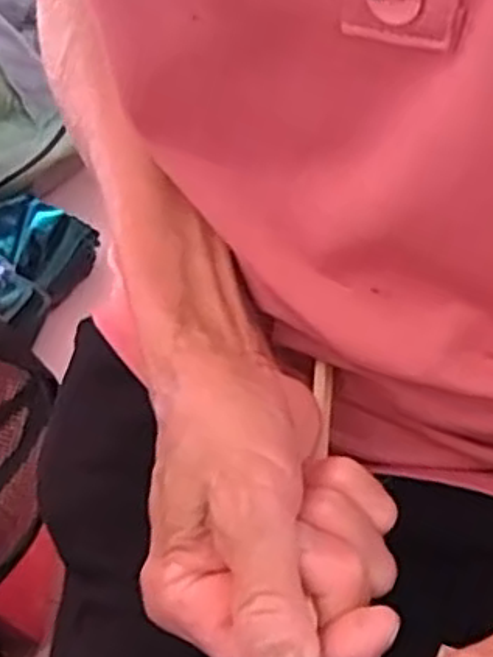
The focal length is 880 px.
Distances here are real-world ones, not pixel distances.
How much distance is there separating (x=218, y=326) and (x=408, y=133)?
0.099 meters

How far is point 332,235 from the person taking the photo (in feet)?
0.935

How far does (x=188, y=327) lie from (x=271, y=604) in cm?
9.7

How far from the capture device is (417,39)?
8.31 inches

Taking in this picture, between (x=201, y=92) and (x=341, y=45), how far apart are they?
53mm

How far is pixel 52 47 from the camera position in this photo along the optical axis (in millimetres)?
364

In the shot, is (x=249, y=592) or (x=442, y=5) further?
(x=249, y=592)

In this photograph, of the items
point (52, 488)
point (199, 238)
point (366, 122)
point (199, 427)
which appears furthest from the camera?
point (52, 488)

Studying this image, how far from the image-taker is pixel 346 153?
0.829ft

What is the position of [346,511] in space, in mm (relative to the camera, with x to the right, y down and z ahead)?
(31, 57, 273)

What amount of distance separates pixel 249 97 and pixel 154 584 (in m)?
0.148

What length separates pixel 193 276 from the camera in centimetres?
31.4

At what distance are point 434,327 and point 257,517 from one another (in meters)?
0.094

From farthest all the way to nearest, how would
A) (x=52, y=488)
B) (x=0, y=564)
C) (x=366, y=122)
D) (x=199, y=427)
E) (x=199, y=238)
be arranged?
(x=0, y=564) → (x=52, y=488) → (x=199, y=238) → (x=199, y=427) → (x=366, y=122)

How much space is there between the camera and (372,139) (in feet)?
0.797

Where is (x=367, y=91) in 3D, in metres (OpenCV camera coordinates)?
(0.030, -0.059, 0.230)

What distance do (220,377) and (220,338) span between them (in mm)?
26

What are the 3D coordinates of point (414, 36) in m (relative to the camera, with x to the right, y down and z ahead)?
(0.038, -0.067, 0.211)

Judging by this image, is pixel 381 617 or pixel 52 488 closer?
pixel 381 617

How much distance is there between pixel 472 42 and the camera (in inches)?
8.04

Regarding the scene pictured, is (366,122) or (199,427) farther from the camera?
(199,427)

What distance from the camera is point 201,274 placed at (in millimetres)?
315

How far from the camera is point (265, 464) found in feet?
0.841
